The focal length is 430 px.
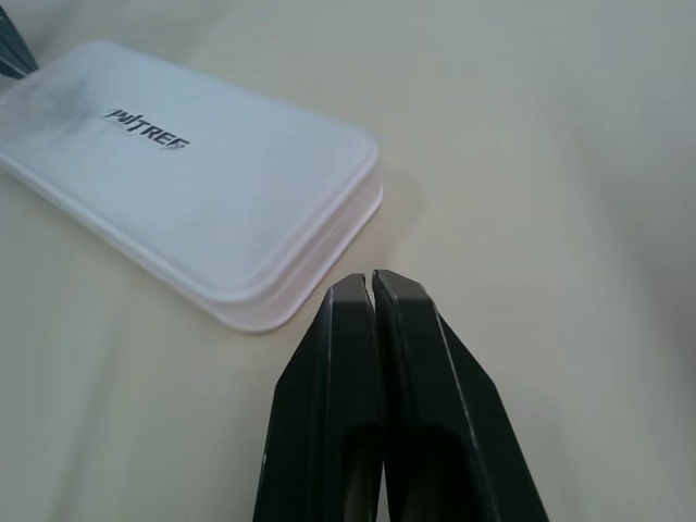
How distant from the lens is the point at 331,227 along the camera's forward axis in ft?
0.425

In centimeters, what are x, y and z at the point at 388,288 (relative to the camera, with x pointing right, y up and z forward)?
(0.8, -0.5, 7.8)

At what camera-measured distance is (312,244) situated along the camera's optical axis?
124mm

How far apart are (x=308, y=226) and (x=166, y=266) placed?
0.136 feet

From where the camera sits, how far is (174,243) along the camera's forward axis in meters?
0.123

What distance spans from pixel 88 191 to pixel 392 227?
0.103 m

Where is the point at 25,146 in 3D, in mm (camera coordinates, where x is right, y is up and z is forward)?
(-120, 43, 161)

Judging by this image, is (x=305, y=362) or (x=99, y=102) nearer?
(x=305, y=362)

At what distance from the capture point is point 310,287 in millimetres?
136

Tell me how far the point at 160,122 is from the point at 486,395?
0.149 metres

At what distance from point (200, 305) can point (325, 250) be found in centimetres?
4.3

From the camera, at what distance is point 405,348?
64mm

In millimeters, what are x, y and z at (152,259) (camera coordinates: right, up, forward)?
(-55, 0, 123)

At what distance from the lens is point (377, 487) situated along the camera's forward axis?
0.061 meters

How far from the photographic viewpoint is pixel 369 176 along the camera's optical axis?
5.35 inches

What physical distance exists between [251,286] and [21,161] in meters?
0.114

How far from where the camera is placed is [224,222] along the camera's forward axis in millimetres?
125

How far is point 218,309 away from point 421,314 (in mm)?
68

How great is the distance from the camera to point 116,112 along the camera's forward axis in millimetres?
166

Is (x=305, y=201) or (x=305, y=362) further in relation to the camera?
(x=305, y=201)

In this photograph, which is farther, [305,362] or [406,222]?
[406,222]
